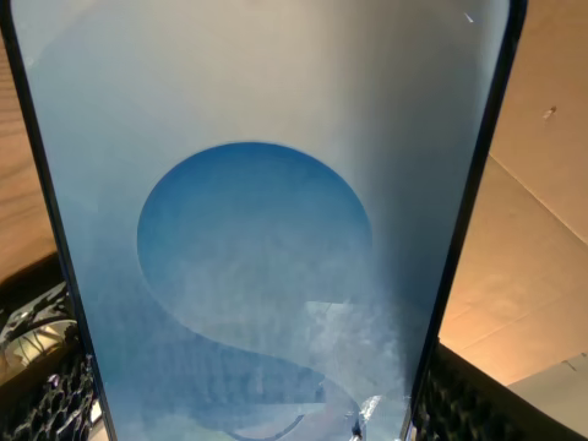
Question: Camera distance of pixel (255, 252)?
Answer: ~8 cm

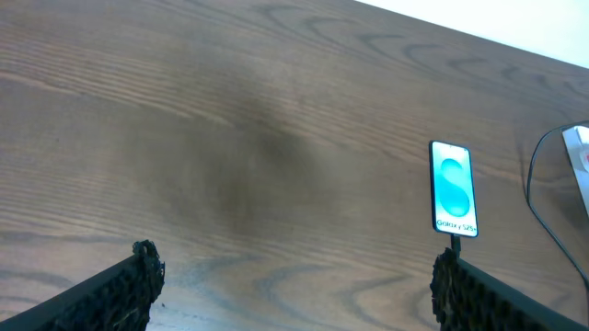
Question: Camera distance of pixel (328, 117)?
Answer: ~49 cm

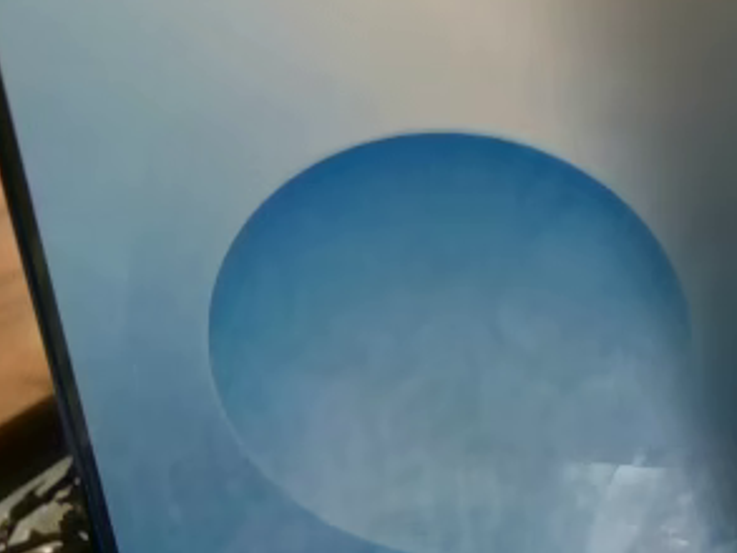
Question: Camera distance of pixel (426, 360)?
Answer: ~8 cm

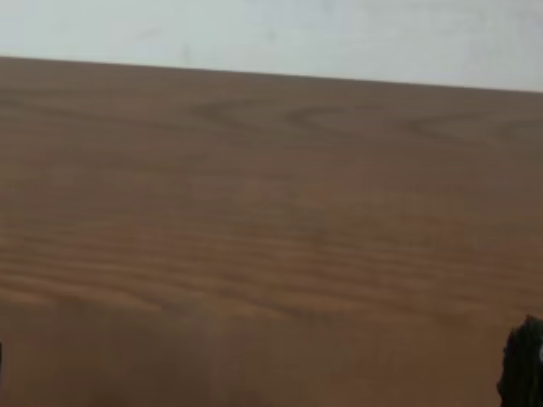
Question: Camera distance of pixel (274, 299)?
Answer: ~34 cm

